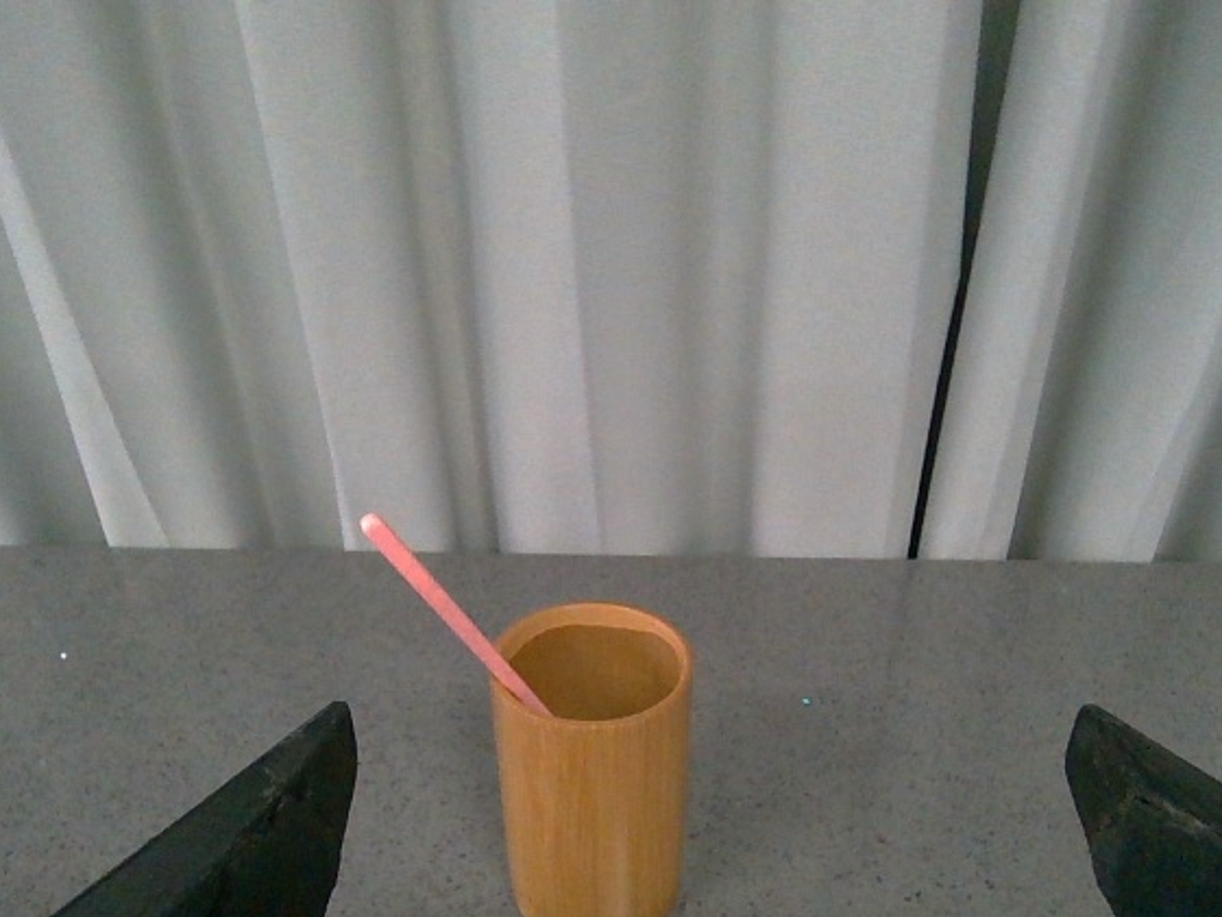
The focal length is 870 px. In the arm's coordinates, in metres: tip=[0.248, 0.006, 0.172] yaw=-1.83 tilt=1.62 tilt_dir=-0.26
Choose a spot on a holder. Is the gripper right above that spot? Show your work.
Holder: at (591, 780)
Where the gripper would land: below the picture
Gap right in the picture ≈ -0.025 m
Gap up in the picture ≈ 0.165 m
Picture right, in the arm's axes = (cos(yaw), sin(yaw)) = (cos(-1.83), sin(-1.83)) = (-0.256, -0.967)
Picture up, in the arm's axes = (-sin(yaw), cos(yaw)) = (0.967, -0.256)
Move = gap right × picture right + gap up × picture up = -0.025 × (-0.256, -0.967) + 0.165 × (0.967, -0.256) = (0.166, -0.018) m
New position = tip + move = (0.248, 0.006) + (0.166, -0.018) = (0.414, -0.012) m
Length of the move = √(0.166² + (-0.018)²) = 0.167 m
Lined up (within 0.02 m)? 0.167 ≥ 0.02, so no
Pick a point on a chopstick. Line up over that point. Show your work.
Chopstick: at (449, 608)
Where the gripper would land: below the picture
Gap right in the picture ≈ -0.072 m
Gap up in the picture ≈ 0.177 m
Picture right, in the arm's axes = (cos(yaw), sin(yaw)) = (cos(-1.83), sin(-1.83)) = (-0.256, -0.967)
Picture up, in the arm's axes = (-sin(yaw), cos(yaw)) = (0.967, -0.256)
Move = gap right × picture right + gap up × picture up = -0.072 × (-0.256, -0.967) + 0.177 × (0.967, -0.256) = (0.190, 0.024) m
New position = tip + move = (0.248, 0.006) + (0.190, 0.024) = (0.438, 0.030) m
Length of the move = √(0.190² + 0.024²) = 0.192 m
Lined up before moving (within 0.02 m)? 0.192 ≥ 0.02, so no
